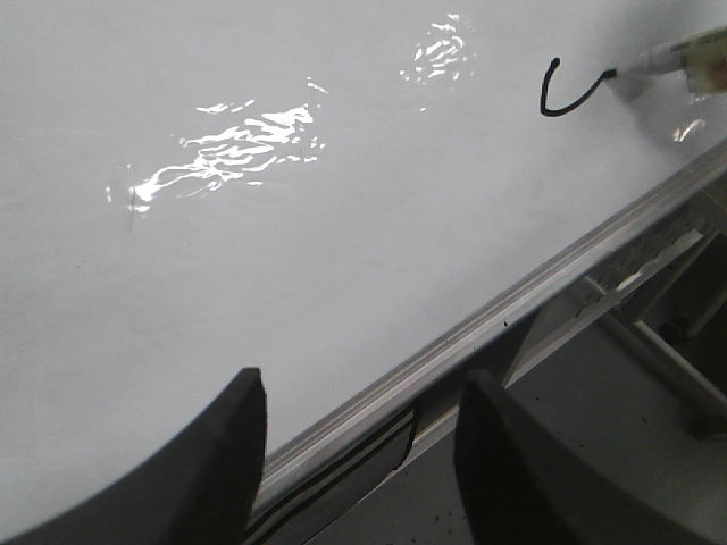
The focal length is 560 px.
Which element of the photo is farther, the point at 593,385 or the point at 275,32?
the point at 593,385

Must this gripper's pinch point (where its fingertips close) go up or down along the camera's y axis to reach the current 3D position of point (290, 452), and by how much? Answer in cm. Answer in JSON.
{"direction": "down", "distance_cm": 6.1}

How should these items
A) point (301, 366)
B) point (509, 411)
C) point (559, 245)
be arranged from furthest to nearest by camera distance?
point (559, 245) > point (301, 366) > point (509, 411)

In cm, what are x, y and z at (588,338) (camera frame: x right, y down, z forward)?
(48.1, 19.1, 120.7)

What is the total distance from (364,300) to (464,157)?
87mm

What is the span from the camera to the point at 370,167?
257mm

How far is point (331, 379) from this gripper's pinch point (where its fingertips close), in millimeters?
152

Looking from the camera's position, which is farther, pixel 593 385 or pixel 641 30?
pixel 593 385

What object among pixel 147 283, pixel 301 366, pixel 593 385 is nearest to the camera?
pixel 147 283

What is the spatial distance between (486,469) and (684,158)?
1.080 feet

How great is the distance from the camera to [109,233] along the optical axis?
211 millimetres

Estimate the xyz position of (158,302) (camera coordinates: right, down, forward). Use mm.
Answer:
(-82, 21, 223)

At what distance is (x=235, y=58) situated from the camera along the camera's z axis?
223mm

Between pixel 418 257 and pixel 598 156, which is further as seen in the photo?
pixel 598 156

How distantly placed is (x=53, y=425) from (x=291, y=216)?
122mm

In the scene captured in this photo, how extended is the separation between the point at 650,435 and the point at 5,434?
3.823 ft

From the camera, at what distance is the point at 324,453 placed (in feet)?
0.871

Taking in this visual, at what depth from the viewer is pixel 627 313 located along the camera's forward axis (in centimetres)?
114.8

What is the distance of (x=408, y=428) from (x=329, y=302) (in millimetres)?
296

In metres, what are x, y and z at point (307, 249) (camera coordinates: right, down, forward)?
(-0.025, 0.000, 0.249)

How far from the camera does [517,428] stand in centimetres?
8.9

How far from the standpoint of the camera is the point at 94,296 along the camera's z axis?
0.212 m

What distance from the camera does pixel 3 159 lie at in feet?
0.634

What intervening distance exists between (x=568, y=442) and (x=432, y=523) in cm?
30.8

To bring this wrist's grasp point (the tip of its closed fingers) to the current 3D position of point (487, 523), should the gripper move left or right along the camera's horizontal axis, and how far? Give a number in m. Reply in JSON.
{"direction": "right", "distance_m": 0.021}

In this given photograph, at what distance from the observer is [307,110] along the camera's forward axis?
23.9 centimetres

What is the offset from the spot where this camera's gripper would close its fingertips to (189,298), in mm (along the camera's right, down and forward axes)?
(-71, -13, 113)
